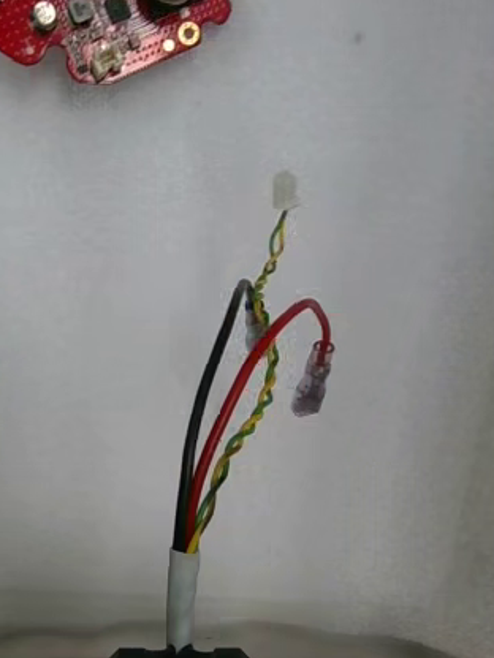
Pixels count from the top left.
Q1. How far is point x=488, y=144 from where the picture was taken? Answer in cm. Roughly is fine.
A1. 21 cm

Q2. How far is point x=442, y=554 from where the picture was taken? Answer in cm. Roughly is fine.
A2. 25 cm

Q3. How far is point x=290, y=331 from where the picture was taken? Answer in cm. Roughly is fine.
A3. 22 cm

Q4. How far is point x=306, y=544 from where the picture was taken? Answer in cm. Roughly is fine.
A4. 24 cm

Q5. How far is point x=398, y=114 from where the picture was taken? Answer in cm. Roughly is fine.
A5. 21 cm

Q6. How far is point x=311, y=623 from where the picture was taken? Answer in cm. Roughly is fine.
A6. 24 cm

